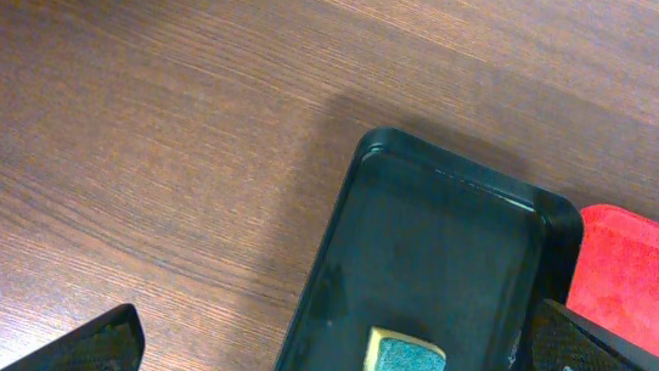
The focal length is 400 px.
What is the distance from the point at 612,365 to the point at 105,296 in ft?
1.07

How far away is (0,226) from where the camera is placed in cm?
30.6

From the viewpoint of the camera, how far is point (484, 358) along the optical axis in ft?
1.03

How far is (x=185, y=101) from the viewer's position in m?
0.34

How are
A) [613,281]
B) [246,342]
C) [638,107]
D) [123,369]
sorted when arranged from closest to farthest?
1. [123,369]
2. [246,342]
3. [613,281]
4. [638,107]

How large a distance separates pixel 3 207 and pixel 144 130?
119 mm

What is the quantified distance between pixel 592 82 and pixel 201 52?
36.7cm

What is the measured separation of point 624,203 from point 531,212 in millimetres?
98

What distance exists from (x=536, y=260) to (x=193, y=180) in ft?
0.96

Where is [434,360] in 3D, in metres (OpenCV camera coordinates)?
(0.076, 0.127, 0.283)

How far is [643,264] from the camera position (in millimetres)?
339

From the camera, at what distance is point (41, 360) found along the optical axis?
68mm

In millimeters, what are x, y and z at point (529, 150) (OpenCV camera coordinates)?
(182, -32, 354)

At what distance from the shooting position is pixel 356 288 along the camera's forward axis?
0.32 meters

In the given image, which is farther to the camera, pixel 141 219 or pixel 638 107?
pixel 638 107

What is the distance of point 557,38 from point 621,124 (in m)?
0.10

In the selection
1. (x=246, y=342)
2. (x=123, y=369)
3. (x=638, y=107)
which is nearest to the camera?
(x=123, y=369)

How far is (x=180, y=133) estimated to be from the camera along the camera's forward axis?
0.33 meters

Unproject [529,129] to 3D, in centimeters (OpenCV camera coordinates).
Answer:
(18.4, -5.1, 35.7)

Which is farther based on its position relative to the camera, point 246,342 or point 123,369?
point 246,342

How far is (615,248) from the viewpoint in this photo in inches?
13.35

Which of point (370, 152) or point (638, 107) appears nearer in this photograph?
point (370, 152)

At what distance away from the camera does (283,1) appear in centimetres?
36.1
